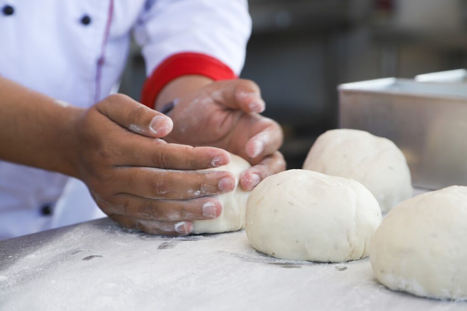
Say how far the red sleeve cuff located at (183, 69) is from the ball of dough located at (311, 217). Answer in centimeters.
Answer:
33.3 centimeters.
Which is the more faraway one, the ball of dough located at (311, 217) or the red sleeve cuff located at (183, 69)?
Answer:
The red sleeve cuff.
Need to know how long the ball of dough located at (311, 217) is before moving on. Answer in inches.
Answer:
4.4 inches.
